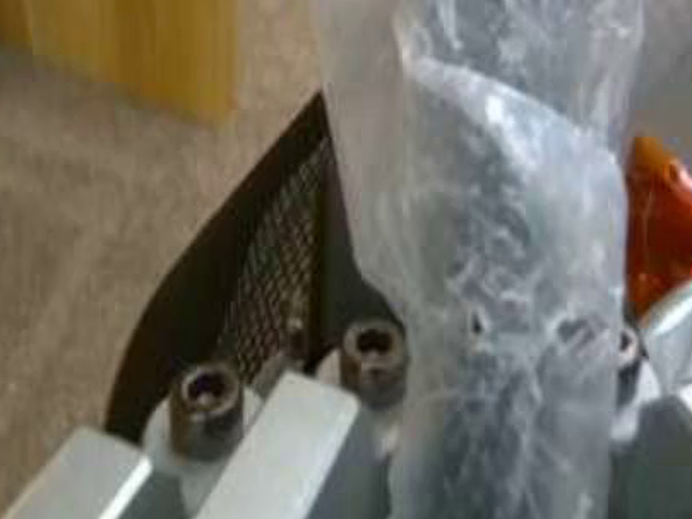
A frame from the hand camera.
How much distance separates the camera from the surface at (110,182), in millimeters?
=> 602 millimeters.
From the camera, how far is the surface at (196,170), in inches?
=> 24.2 inches.
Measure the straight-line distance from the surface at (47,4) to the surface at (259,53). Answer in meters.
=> 0.168 meters.
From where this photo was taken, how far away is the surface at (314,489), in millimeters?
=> 83 millimeters.
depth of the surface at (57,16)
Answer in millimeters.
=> 628 millimeters.
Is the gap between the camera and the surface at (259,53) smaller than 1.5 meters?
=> Yes.
